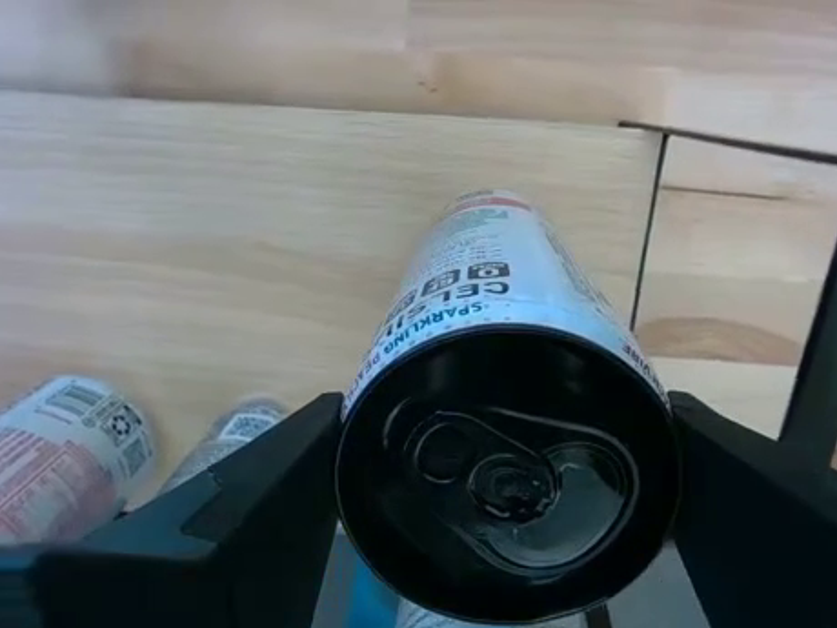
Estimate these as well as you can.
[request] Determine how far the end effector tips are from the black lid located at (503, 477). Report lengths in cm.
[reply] 2.0
